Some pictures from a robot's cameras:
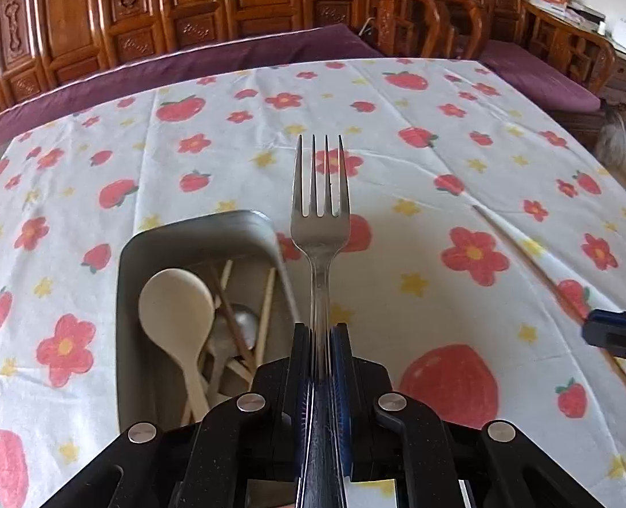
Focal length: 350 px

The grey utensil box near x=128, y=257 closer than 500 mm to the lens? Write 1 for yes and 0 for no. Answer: 1
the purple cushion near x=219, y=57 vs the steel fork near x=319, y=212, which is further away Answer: purple cushion
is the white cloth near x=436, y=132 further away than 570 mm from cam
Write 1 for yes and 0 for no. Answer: 0
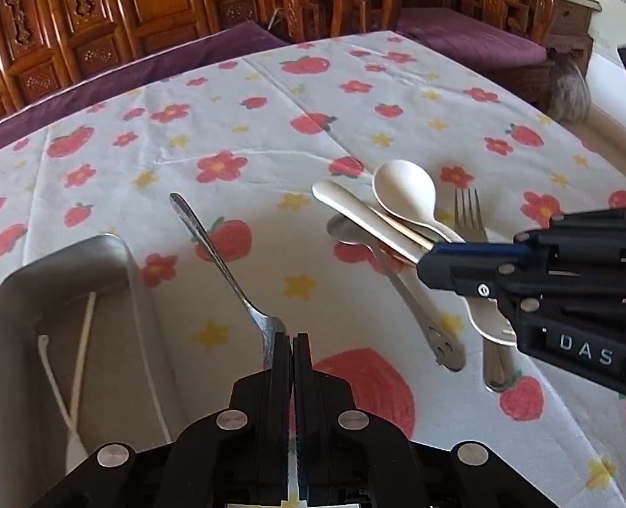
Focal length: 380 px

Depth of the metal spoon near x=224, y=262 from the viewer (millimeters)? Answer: 296
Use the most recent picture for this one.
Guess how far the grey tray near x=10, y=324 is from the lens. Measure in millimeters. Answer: 218
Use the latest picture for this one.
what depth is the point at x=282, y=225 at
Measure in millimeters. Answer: 321
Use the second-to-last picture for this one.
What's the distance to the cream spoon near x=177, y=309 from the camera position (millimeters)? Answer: 238
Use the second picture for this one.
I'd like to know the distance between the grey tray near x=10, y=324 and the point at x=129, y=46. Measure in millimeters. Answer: 1100
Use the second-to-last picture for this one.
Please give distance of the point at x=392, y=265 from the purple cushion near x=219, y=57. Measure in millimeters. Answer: 903
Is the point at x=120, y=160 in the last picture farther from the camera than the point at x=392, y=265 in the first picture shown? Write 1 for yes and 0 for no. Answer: 1
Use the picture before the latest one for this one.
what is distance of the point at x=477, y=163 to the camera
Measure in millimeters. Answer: 399
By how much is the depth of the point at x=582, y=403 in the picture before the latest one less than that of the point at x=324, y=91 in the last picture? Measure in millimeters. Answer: 275
